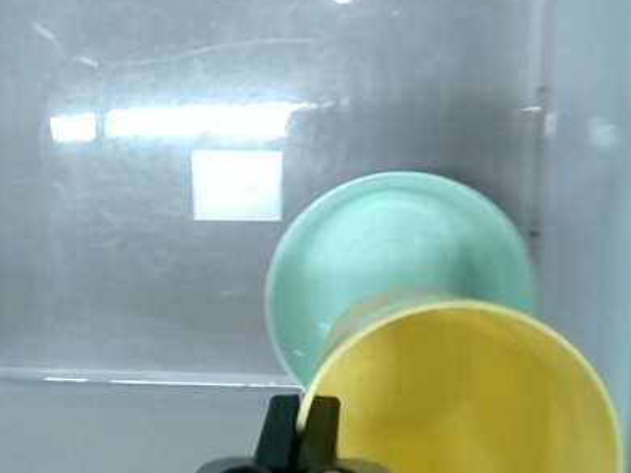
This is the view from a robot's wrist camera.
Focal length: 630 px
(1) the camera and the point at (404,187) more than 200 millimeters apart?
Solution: Yes.
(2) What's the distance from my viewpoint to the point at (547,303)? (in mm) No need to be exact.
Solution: The point at (547,303) appears at a camera distance of 318 millimeters.
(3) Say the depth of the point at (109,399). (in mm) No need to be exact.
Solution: The camera is separated from the point at (109,399) by 341 millimeters.
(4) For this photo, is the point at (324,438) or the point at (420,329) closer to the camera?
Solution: Of the point at (420,329) and the point at (324,438), the one nearer the lens is the point at (324,438).
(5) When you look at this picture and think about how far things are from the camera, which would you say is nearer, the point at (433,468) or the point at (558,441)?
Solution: Between the point at (433,468) and the point at (558,441), the one more in the foreground is the point at (558,441).
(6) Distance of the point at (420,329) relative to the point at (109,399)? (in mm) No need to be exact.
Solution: The estimated distance from the point at (420,329) to the point at (109,399) is 190 millimeters.
